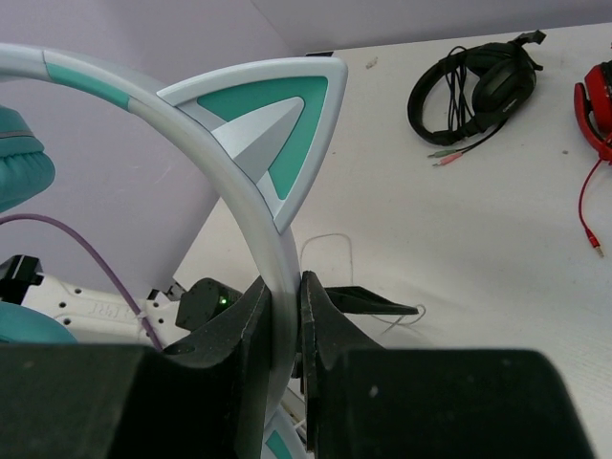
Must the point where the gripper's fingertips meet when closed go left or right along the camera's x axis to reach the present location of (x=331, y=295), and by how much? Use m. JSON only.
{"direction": "right", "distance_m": 0.032}

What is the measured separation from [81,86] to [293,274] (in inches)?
3.18

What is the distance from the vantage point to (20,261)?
1.362 feet

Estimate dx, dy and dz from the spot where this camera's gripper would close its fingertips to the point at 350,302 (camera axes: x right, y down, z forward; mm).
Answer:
(51, 51, 227)

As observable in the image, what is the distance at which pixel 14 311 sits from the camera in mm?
177

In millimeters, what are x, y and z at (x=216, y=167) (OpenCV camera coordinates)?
(-26, -19, 107)

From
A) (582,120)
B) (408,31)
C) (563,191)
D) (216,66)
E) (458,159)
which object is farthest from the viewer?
(216,66)

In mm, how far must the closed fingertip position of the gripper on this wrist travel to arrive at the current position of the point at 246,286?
634

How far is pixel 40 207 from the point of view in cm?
75.4

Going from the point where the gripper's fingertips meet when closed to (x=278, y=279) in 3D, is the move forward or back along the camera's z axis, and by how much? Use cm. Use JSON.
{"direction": "back", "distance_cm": 3.0}

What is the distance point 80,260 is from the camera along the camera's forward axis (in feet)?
2.740

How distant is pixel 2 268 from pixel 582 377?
64.0cm

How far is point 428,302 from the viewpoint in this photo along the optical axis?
0.521 meters

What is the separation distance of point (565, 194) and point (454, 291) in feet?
0.606

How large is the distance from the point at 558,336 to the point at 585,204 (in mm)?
167

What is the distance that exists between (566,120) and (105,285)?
3.139 ft

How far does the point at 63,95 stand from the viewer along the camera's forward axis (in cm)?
72.9

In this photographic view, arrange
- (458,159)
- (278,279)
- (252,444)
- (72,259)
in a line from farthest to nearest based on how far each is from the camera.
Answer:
(72,259) > (458,159) > (278,279) > (252,444)

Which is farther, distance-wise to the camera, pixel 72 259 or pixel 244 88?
pixel 72 259

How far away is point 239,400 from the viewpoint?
0.067m

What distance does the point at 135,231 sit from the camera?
0.892 metres

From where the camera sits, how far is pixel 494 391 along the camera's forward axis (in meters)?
0.032

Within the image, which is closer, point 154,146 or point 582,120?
point 582,120

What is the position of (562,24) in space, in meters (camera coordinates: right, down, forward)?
(0.399, -0.328, 0.576)

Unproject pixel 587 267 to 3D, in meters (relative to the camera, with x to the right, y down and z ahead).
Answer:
(0.323, 0.037, 0.425)

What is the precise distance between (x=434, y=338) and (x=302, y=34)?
81.3 centimetres

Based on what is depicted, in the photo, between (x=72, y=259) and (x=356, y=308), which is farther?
(x=72, y=259)
